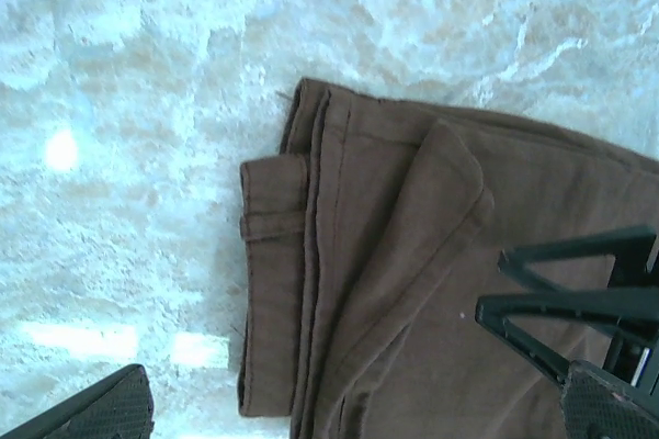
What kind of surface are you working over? A shiny, marbled stone-like surface
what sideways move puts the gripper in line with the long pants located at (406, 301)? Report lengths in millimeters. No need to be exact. Close to 28 mm to the right.
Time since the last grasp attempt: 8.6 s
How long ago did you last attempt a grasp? 8.6 seconds ago
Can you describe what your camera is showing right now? A brown fabric garment, apparently a pair of pants, lies folded and rumpled on a glossy marbled surface, with black gripper fingers reaching in from the right.
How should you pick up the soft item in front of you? Pinch a raised fold of the fabric firmly between your fingers and lift slowly so it doesn't slip or snag.
